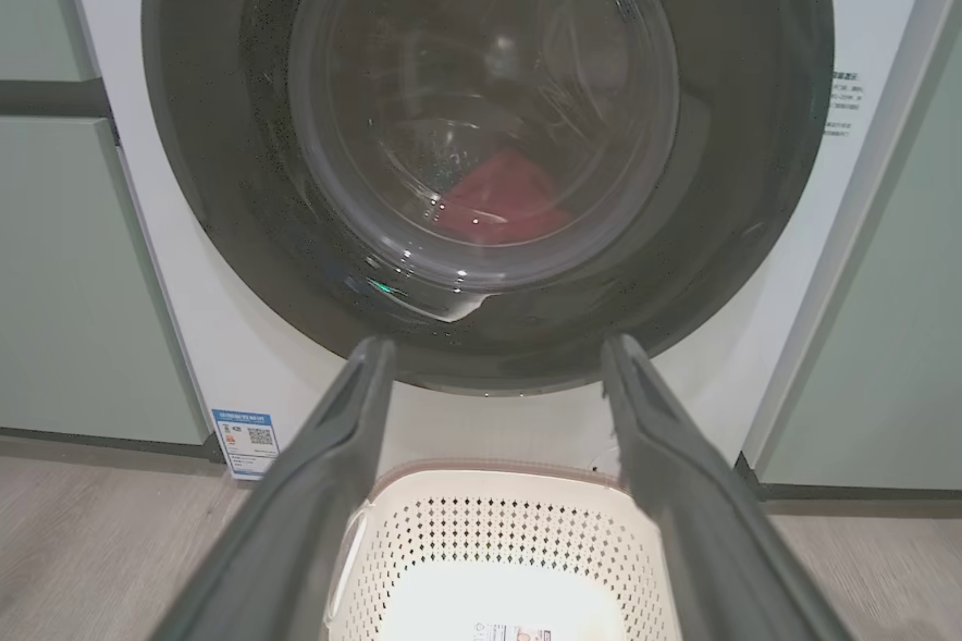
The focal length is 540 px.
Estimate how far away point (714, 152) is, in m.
0.39
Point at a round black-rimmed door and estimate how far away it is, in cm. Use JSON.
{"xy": [493, 138], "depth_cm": 44.4}
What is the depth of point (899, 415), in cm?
56.3
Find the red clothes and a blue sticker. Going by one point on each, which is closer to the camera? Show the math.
Red clothes: pixel (497, 198), depth ≈ 47.2 cm
Blue sticker: pixel (247, 442), depth ≈ 62.1 cm
Compare the depths: 47.2 < 62.1
Answer: red clothes
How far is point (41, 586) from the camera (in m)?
0.57
